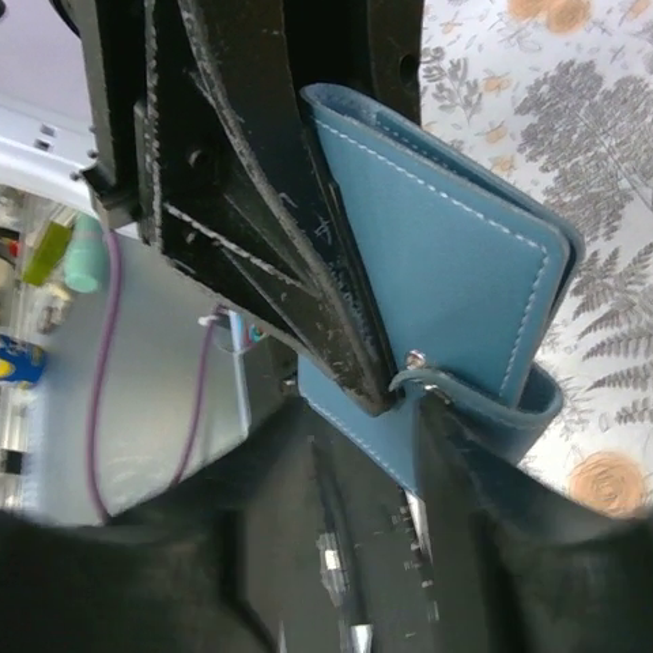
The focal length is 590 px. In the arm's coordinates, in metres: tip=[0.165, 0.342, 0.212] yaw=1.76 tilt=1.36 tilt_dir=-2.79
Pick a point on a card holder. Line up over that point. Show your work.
Card holder: at (471, 255)
Where the gripper would land: (372, 410)
Gap right in the image ~ 0.046 m
Gap up in the image ~ 0.015 m
Image right, in the arm's axes = (cos(yaw), sin(yaw)) = (cos(1.76), sin(1.76)) = (-0.188, 0.982)
Image up, in the arm's axes = (-sin(yaw), cos(yaw)) = (-0.982, -0.188)
Move = gap right * image right + gap up * image up = 0.046 * (-0.188, 0.982) + 0.015 * (-0.982, -0.188) = (-0.023, 0.042) m
New position = tip + move = (0.165, 0.342) + (-0.023, 0.042) = (0.142, 0.384) m
Distance to move = sqrt((-0.023)**2 + 0.042**2) = 0.048 m
Lined up to begin with (within 0.02 m)? 0.048 >= 0.02, so no
